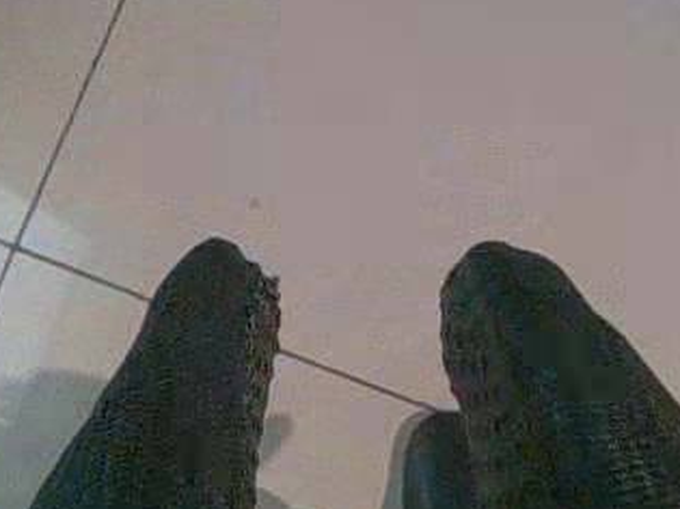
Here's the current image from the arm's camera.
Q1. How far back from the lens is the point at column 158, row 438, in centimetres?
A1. Approximately 6.8 cm

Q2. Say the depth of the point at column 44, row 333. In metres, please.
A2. Approximately 0.655 m

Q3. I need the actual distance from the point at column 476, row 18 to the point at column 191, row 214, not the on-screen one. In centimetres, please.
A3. Approximately 26.8 cm

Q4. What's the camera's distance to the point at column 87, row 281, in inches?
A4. Approximately 26.1 in

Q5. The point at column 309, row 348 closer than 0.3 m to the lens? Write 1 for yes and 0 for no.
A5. 0

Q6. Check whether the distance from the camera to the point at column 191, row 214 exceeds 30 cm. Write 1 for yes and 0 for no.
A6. 1

